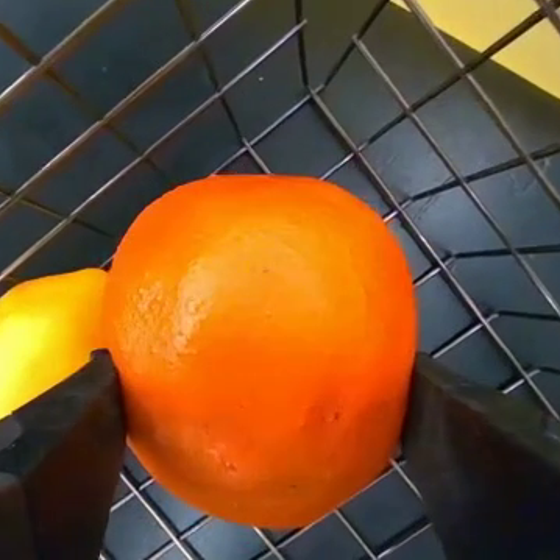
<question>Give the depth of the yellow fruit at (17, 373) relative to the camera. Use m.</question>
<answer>around 0.137 metres</answer>
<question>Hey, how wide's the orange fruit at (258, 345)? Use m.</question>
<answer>around 0.056 metres</answer>
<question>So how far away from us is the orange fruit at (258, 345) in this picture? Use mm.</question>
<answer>around 83 millimetres</answer>
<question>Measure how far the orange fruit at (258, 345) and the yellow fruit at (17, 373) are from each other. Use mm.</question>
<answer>around 82 millimetres</answer>
